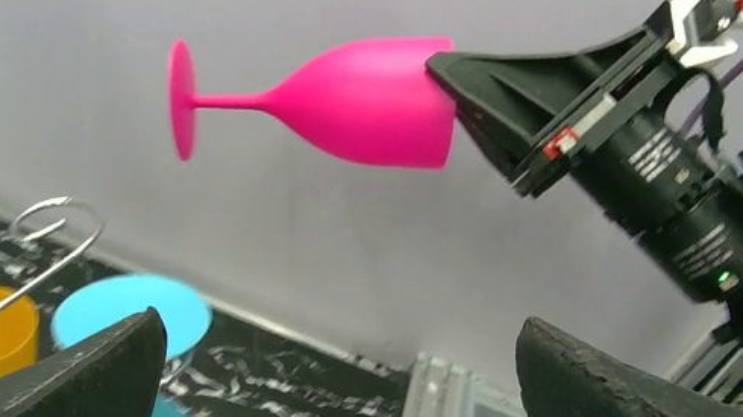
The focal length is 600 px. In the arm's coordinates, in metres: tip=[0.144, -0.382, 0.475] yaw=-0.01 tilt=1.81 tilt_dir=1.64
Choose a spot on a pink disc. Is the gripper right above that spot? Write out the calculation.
Pink disc: at (181, 64)
Where the gripper would land: below the picture
Error right in the picture ≈ -0.092 m
Error up in the picture ≈ 0.247 m
Picture right, in the arm's axes = (cos(yaw), sin(yaw)) = (cos(-0.01), sin(-0.01)) = (1.000, -0.010)
Picture up, in the arm's axes = (-sin(yaw), cos(yaw)) = (0.010, 1.000)
Move = error right * picture right + error up * picture up = -0.092 * (1.000, -0.010) + 0.247 * (0.010, 1.000) = (-0.090, 0.248) m
New position = tip + move = (0.144, -0.382) + (-0.090, 0.248) = (0.054, -0.134) m
Distance to move = sqrt((-0.090)^2 + 0.248^2) = 0.264 m
Lined up (within 0.02 m)? 0.264 >= 0.02, so no
